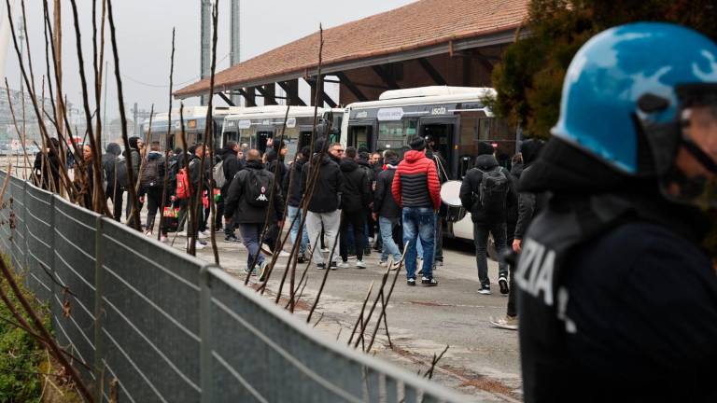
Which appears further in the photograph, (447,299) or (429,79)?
(429,79)

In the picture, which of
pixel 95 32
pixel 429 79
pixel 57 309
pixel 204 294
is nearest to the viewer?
pixel 204 294

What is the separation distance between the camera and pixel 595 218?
178 centimetres

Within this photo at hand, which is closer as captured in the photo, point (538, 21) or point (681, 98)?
point (681, 98)

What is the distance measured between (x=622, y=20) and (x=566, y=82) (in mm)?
1327

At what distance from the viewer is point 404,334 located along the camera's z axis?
9008 millimetres

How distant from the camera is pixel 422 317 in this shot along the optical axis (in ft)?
32.8

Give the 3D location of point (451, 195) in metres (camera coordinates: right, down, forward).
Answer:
(1.25, -0.08, 14.55)

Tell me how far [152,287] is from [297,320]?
1.53 metres

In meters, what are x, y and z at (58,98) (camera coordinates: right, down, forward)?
(-1.37, -0.47, 4.92)

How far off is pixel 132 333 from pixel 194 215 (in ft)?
1.65

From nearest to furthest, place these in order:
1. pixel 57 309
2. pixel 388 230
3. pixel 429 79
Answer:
pixel 57 309 < pixel 388 230 < pixel 429 79

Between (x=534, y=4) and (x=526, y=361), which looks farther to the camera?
(x=534, y=4)

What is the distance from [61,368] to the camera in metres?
5.95

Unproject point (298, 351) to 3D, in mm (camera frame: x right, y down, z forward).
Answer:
(-110, 273, 1960)

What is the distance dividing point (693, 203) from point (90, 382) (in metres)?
3.96

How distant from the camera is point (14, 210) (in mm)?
9227

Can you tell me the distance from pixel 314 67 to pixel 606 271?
27.2 meters

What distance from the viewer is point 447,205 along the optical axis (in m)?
16.7

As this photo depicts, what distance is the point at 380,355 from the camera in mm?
7879

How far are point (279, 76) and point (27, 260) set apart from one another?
77.6ft

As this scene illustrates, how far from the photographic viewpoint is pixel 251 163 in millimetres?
12836

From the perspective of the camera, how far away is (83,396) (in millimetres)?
4621
